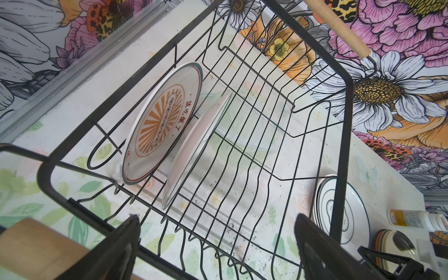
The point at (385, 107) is 11.3 centimetres above the tabletop.
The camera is 31.5 centimetres above the tabletop.
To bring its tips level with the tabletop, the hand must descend 21.7 centimetres.
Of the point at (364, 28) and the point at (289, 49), the point at (289, 49) is lower.
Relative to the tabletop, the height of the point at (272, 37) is 5.1 centimetres.
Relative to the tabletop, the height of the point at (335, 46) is 13.4 centimetres.
